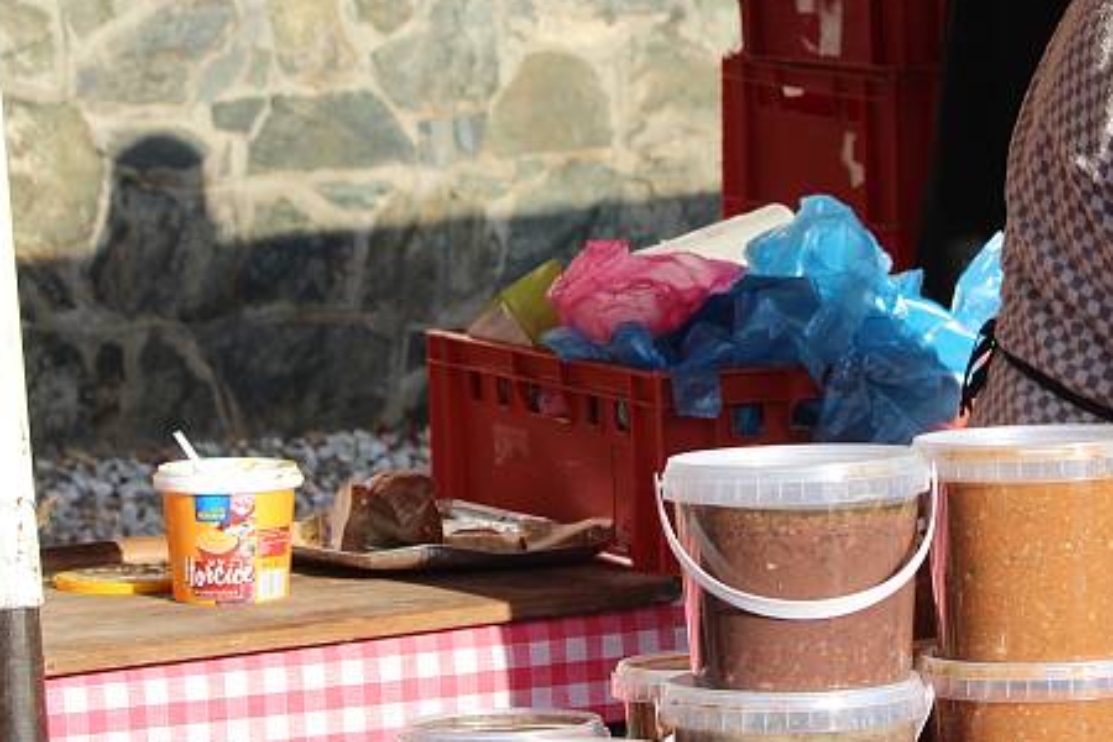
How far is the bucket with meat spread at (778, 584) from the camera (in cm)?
396.6
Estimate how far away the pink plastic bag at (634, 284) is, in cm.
733.9
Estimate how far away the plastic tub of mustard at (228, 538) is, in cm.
646.7
